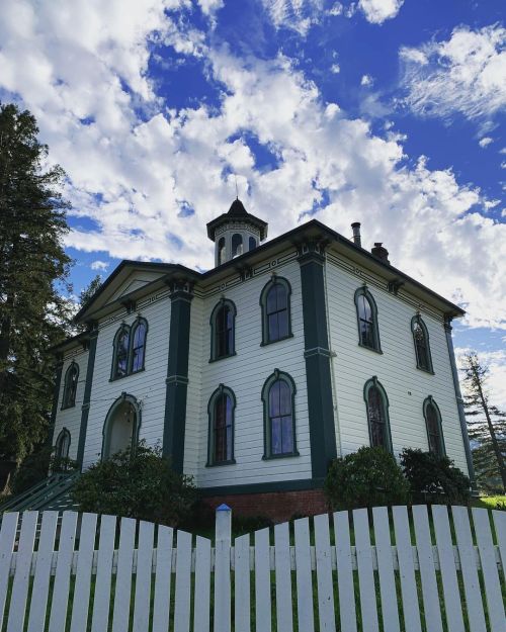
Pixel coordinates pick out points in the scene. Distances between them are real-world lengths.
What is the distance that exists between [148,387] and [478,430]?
35.5 m

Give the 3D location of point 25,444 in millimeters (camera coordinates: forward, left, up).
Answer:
(24547, 10628, -6013)

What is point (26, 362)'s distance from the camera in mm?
25297

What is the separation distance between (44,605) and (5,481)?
2955 centimetres

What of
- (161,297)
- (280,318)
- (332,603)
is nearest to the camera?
(332,603)

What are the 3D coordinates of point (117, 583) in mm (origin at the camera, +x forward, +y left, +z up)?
(4094, 1054, -2092)

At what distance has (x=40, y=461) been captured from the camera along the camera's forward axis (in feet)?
68.5

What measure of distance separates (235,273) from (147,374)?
478 cm

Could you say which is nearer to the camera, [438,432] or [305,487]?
[305,487]

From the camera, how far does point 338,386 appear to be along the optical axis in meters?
14.7

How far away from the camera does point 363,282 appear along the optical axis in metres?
17.5

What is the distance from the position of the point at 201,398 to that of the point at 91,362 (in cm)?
676

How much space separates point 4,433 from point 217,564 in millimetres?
23089

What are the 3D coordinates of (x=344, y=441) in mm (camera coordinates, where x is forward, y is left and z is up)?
(14133, -2467, -3380)

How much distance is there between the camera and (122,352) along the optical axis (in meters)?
20.6

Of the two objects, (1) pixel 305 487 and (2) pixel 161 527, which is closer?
(2) pixel 161 527

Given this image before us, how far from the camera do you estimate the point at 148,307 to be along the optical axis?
19.8 metres

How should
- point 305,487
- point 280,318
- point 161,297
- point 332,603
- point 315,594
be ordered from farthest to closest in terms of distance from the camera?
point 161,297
point 280,318
point 305,487
point 315,594
point 332,603

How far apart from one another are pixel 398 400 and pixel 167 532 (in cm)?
1388

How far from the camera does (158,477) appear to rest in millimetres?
13883

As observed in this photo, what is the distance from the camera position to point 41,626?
4.06m

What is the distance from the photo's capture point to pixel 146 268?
2003 centimetres
